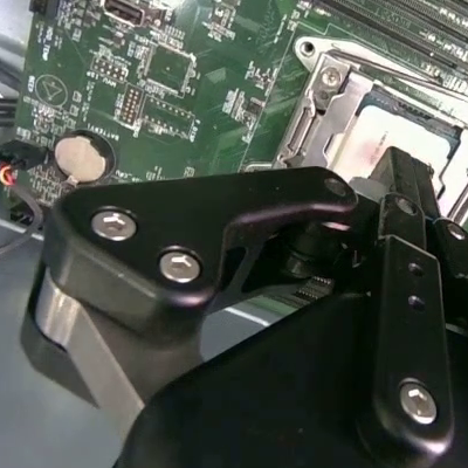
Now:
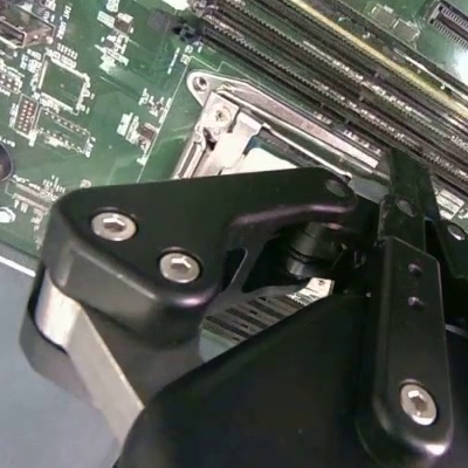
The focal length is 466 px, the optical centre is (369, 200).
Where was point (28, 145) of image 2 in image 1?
[132, 137]
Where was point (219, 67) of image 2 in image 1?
[326, 29]
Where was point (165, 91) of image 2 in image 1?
[271, 62]
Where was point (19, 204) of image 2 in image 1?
hidden
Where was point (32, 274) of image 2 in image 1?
hidden
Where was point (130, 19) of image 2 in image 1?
out of view
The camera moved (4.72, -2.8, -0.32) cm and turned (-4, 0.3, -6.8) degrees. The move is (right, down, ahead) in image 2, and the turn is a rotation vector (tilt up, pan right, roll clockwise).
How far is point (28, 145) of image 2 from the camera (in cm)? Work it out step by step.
Match in image 1: (132, 137)
Lens distortion: too large to triangulate
Depth ~ 19.1 cm
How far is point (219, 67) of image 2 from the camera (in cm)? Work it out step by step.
Match in image 1: (326, 29)
Lens distortion: small
Corrected for the turn = (326, 29) rotated by (4, -0.3, 6.8) degrees = (345, -13)
Disparity in x = 345 - 219 = 126 px
Pixels from centre = 345 - 369 = -24 px
Depth = (focal length * move right - pixels from centre * move ahead) / disparity = (466 * 4.72 - (-24) * (-0.32)) / 126 = (2199.52 - 7.68) / 126 = 2191.84 / 126 = 17.4 cm
